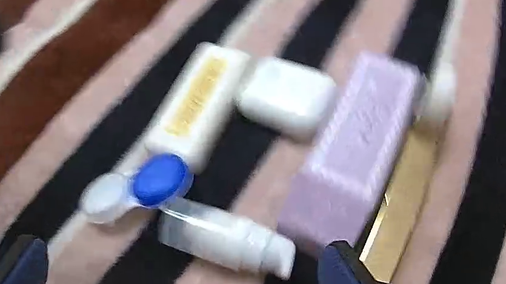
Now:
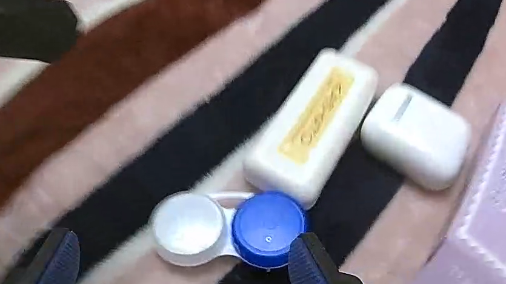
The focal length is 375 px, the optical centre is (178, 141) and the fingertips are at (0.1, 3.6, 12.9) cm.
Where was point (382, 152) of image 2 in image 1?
[256, 117]
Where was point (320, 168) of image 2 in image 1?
[200, 138]
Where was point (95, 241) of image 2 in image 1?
[47, 224]
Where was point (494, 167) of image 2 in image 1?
[350, 109]
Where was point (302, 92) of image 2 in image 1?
[182, 81]
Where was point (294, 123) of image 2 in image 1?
[176, 107]
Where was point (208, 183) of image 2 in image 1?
[121, 165]
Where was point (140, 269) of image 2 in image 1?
[79, 236]
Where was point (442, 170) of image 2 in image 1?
[305, 121]
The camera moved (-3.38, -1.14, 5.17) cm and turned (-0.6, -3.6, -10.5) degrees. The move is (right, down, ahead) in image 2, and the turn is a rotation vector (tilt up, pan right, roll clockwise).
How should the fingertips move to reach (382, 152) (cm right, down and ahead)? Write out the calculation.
In image 1: (256, 117)
Lens distortion: too large to triangulate
Estimated depth ≈ 14.9 cm
Right of the camera ≈ 9.0 cm
Down from the camera ≈ 0.5 cm
From the fingertips = (right, down, depth) − fingertips = (9.0, 0.5, 14.9) − (0.1, 3.6, 12.9) = (8.9, -3.1, 2.0) cm
Between the fingers? no
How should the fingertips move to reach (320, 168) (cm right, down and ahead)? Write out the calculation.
In image 1: (200, 138)
Lens distortion: too large to triangulate
Estimated depth ≈ 14.3 cm
Right of the camera ≈ 5.7 cm
Down from the camera ≈ 1.1 cm
From the fingertips = (right, down, depth) − fingertips = (5.7, 1.1, 14.3) − (0.1, 3.6, 12.9) = (5.6, -2.5, 1.4) cm
Between the fingers? no
